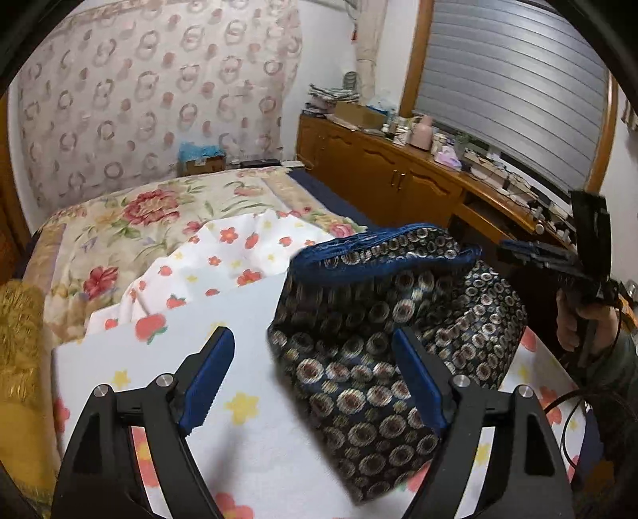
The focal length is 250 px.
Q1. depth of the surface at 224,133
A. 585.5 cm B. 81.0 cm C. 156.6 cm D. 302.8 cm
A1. C.

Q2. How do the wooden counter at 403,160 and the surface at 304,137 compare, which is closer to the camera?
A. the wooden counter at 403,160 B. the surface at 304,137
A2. A.

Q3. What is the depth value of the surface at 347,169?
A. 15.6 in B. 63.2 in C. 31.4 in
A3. B.

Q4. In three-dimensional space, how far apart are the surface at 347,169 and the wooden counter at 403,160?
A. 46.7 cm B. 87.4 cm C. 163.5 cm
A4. A.

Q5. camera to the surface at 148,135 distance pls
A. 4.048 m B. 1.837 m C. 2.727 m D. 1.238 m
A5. D.

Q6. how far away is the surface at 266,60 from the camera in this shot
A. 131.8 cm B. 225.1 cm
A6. A.

